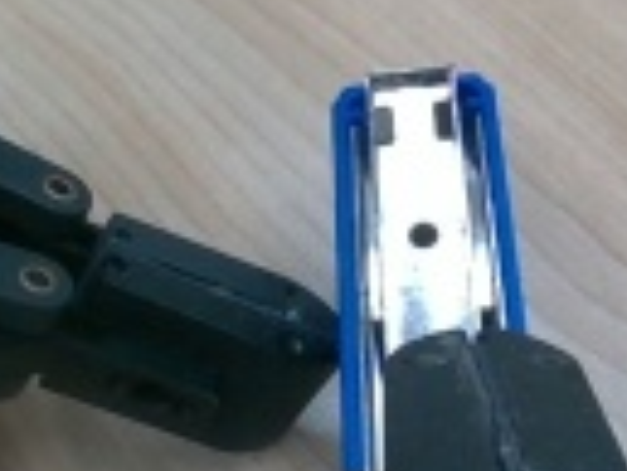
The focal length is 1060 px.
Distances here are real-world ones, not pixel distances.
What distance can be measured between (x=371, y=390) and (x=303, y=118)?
0.099 metres

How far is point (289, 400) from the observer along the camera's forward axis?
155 mm

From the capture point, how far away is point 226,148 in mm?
218

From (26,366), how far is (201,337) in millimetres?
23

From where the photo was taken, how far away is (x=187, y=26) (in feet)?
0.798

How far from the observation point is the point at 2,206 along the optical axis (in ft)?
0.491

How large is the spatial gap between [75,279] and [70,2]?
118 millimetres

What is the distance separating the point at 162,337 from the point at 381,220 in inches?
1.36

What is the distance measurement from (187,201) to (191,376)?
66 mm

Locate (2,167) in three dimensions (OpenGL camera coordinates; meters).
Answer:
(-0.042, 0.009, -0.150)

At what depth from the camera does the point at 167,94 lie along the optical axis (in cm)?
23.0

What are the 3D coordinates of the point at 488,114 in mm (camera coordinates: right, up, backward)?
(26, 18, -160)

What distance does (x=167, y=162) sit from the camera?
0.714 ft

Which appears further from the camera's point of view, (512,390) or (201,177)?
(201,177)

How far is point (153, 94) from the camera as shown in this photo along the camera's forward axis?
0.231 metres

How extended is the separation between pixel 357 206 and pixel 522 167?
0.064 metres

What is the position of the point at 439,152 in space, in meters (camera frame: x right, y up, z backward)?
(0.018, 0.011, -0.148)

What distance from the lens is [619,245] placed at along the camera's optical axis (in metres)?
0.188

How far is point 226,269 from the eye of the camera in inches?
6.16
